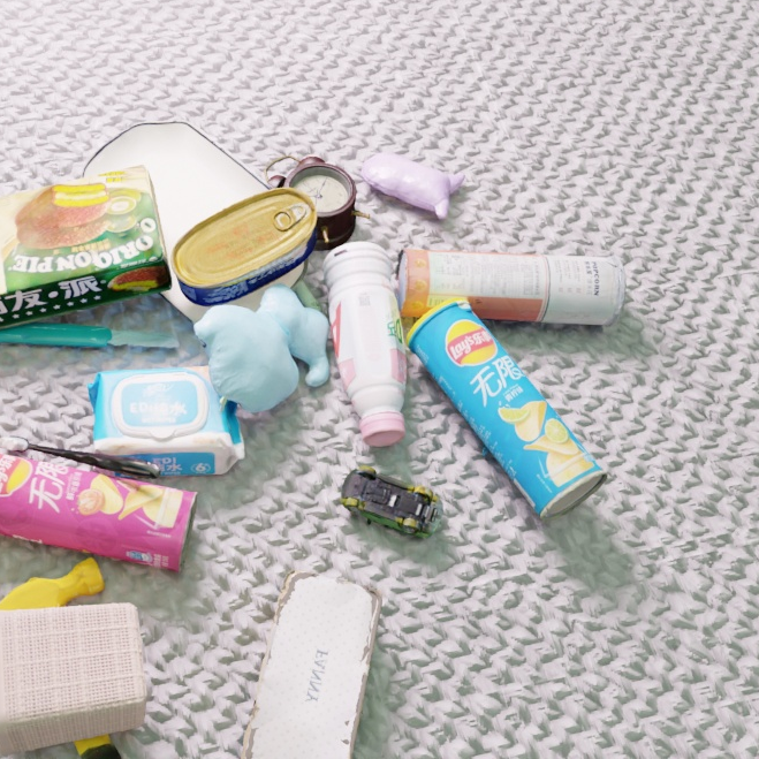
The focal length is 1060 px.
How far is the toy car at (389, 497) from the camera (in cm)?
93.5
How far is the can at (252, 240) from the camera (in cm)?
100.9
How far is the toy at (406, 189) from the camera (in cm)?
113.2
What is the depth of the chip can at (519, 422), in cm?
95.7
